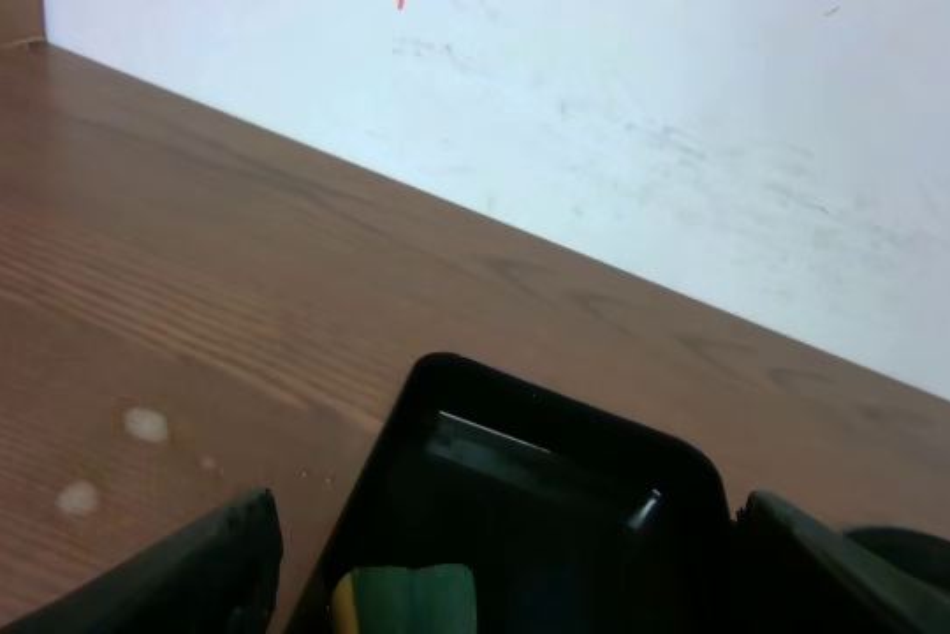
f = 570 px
[INFO] offset to the sponge, gripper frame (centimetres; count right and down and forward as positive): [-4.0, +12.4, +7.9]
